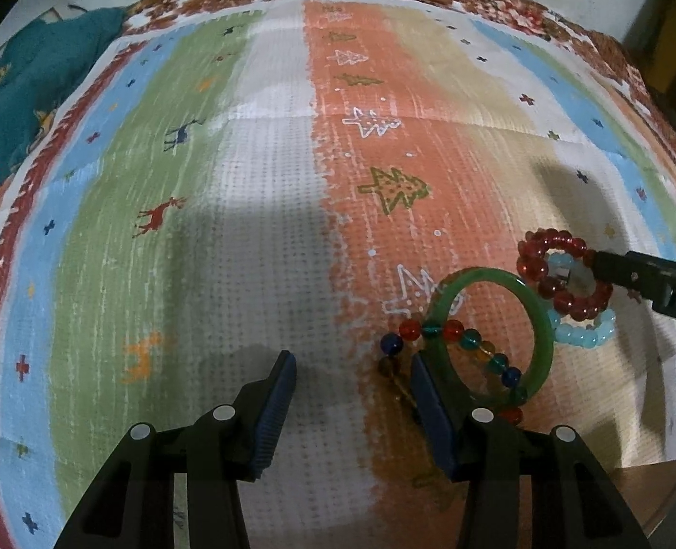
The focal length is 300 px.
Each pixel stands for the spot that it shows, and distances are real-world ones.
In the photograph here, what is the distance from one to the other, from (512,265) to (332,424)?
127mm

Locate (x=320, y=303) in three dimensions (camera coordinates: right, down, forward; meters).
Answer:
(-0.008, 0.013, 0.133)

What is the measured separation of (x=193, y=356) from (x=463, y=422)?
0.11 meters

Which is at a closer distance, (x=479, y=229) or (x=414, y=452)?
(x=414, y=452)

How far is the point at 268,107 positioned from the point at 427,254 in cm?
16.3

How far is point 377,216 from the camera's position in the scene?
0.508ft

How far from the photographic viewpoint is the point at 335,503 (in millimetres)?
94

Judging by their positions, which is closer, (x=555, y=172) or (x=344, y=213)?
(x=344, y=213)

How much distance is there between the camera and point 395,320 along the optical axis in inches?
5.15

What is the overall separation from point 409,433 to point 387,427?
1.0cm

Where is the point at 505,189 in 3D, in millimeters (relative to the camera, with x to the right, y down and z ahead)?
(113, -59, 172)

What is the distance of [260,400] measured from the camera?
0.08m

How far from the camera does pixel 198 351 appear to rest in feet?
0.39

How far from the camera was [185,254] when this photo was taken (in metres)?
0.14

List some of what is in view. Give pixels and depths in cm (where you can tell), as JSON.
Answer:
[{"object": "pale blue bead bracelet", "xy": [582, 337]}, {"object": "green bangle", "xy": [542, 334]}, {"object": "striped patterned cloth", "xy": [251, 258], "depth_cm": 14.1}, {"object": "red bead bracelet", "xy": [531, 268]}, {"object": "teal cloth", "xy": [27, 105]}]

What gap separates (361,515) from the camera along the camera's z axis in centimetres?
9.2

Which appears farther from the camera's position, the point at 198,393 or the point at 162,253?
the point at 162,253

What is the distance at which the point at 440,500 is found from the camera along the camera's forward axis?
9.5cm
